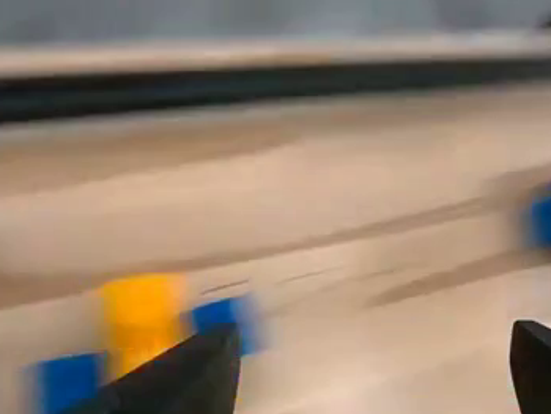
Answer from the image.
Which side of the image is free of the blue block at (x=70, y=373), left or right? right
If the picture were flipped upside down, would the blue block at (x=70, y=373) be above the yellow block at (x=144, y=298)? yes
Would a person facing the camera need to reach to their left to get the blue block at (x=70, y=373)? no
